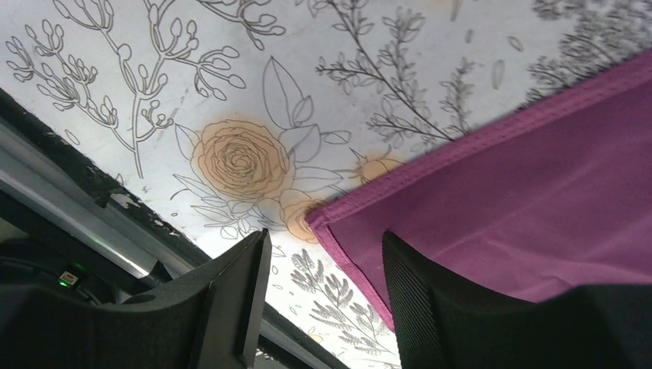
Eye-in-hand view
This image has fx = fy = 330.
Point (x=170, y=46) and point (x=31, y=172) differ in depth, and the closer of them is point (x=170, y=46).
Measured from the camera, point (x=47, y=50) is 0.110m away.
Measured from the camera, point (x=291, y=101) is 0.116m away.
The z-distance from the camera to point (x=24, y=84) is 0.118m.
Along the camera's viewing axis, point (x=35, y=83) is 0.117m out.
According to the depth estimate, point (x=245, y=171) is 0.135m from the camera.
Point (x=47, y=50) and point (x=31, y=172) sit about 0.070m from each other.
